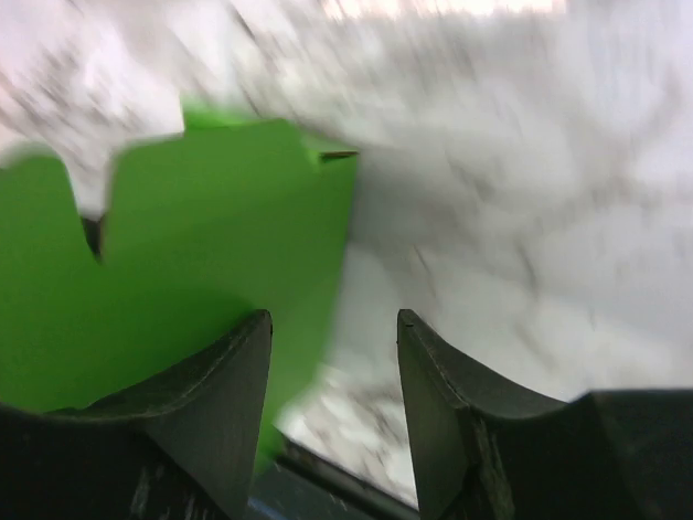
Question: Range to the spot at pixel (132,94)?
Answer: Roughly 24.6 centimeters.

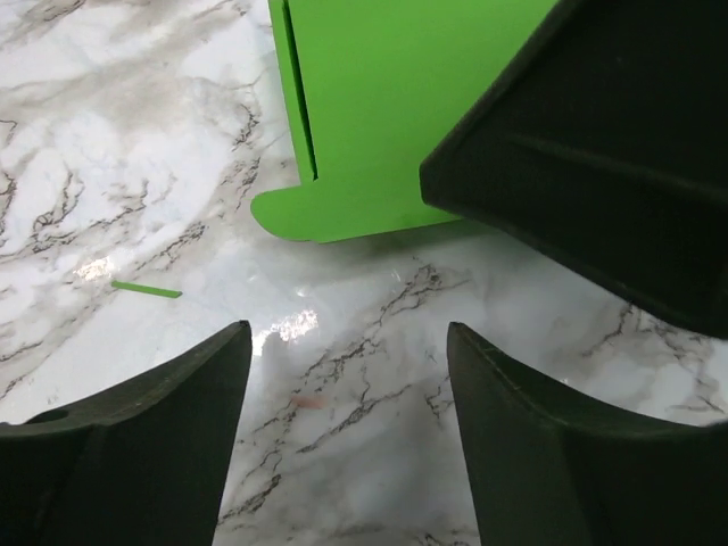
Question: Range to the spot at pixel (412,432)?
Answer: Roughly 16.4 centimeters.

